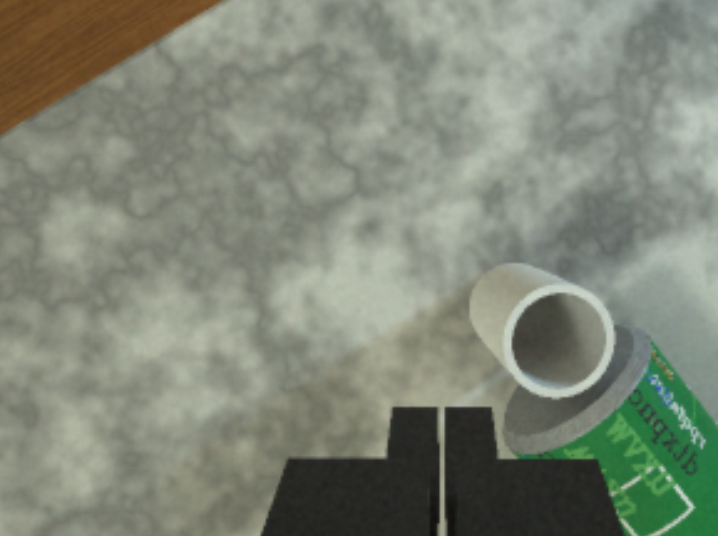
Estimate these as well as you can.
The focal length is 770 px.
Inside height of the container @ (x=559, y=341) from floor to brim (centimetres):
5.4
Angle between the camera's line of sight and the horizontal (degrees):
82
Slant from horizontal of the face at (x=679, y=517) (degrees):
4
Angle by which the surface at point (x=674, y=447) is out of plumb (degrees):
70
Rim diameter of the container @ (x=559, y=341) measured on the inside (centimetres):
3.2
